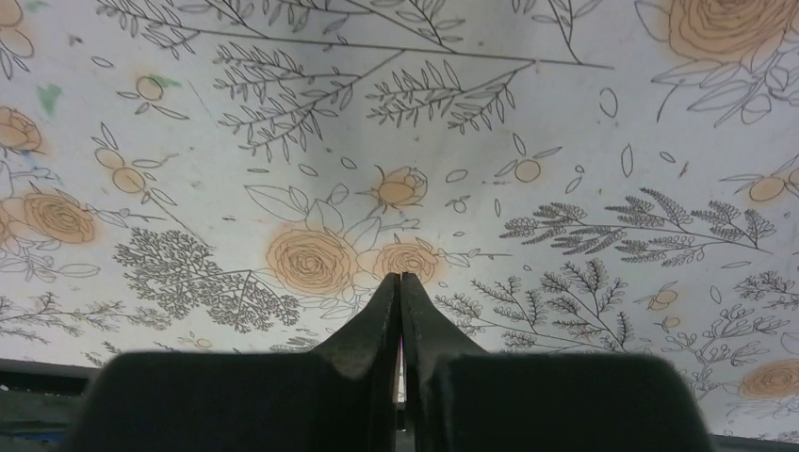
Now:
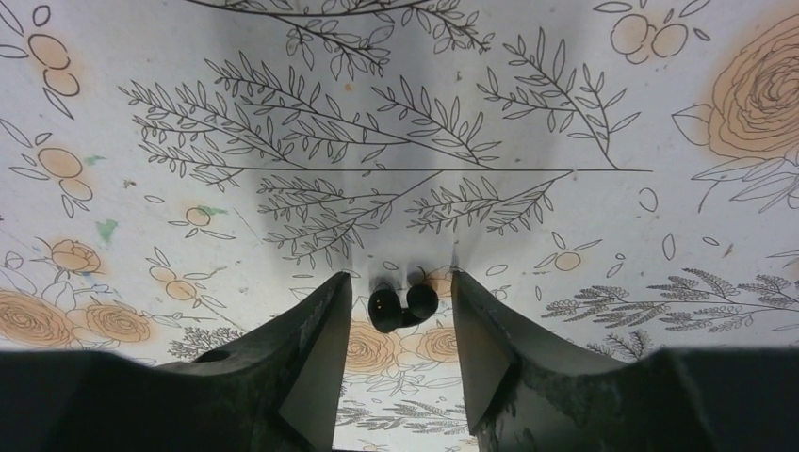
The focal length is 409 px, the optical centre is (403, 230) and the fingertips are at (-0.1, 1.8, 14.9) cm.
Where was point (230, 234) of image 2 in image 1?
[183, 112]
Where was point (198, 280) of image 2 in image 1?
[147, 168]
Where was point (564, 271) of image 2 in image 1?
[524, 183]
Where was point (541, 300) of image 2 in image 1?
[500, 217]
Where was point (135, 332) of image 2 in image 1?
[77, 231]
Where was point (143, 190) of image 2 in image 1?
[90, 50]
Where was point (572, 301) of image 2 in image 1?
[531, 220]
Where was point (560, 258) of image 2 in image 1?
[520, 166]
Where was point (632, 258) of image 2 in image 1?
[591, 172]
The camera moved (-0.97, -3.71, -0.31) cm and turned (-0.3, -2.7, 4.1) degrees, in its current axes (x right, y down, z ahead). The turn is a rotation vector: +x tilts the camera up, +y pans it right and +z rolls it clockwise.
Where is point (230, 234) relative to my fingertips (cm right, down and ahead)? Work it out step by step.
Same point in image 1: (183, 112)
Lens distortion: small
With the camera's turn undone = (183, 112) rotated by (0.3, 2.7, -4.1) degrees = (199, 128)
Disparity in y = 128 - 234 = -106 px
Pixels from centre = 128 - 230 = -102 px
Depth = (focal length * move down - pixels from centre * move ahead) / disparity = (409 * (-3.71) - (-102) * (-0.31)) / (-106) = (-1517.39 - 31.62) / (-106) = -1549.01 / (-106) = 14.6 cm
Right of the camera = (x - centre x) * depth / focal length = (230 - 403) * 14.6 / 409 = -6.2 cm
Down from the camera = (y - centre y) * depth / focal length = (234 - 230) * 14.6 / 409 = 0.1 cm
From the fingertips = (right, down, depth) - fingertips = (-6.2, 0.1, 14.6) - (-0.1, 1.8, 14.9) = (-6.1, -1.7, -0.3) cm
Between the fingers? no
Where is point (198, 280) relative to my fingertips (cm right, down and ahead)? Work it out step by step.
Same point in image 1: (147, 168)
Lens distortion: small
With the camera's turn undone = (147, 168) rotated by (0.3, 2.7, -4.1) degrees = (169, 185)
Disparity in y = 185 - 280 = -95 px
Pixels from centre = 185 - 230 = -45 px
Depth = (focal length * move down - pixels from centre * move ahead) / disparity = (409 * (-3.71) - (-45) * (-0.31)) / (-95) = (-1517.39 - 13.95) / (-95) = -1531.34 / (-95) = 16.1 cm
Right of the camera = (x - centre x) * depth / focal length = (198 - 403) * 16.1 / 409 = -8.1 cm
Down from the camera = (y - centre y) * depth / focal length = (280 - 230) * 16.1 / 409 = 2.0 cm
From the fingertips = (right, down, depth) - fingertips = (-8.1, 2.0, 16.1) - (-0.1, 1.8, 14.9) = (-8.0, 0.2, 1.2) cm
Between the fingers? no
